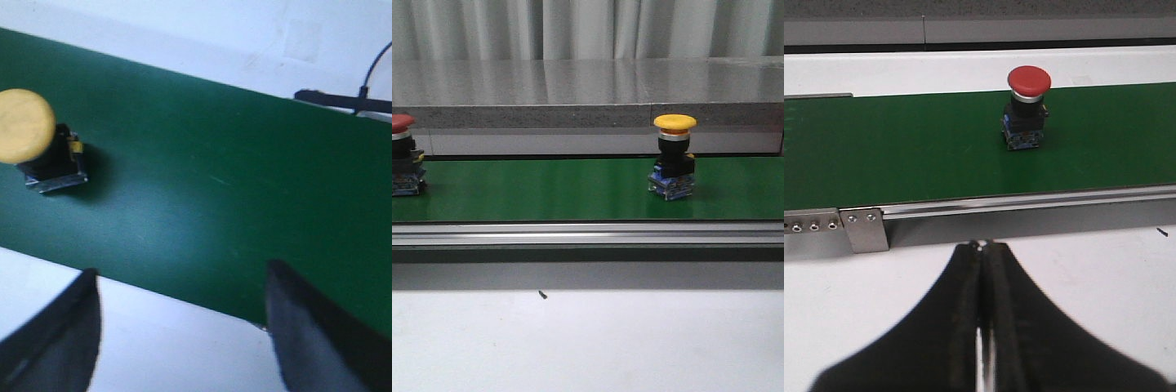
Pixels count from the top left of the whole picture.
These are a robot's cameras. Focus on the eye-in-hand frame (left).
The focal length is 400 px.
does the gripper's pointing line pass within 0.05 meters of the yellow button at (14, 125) No.
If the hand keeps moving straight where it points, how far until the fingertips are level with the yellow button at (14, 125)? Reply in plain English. Around 0.091 meters forward.
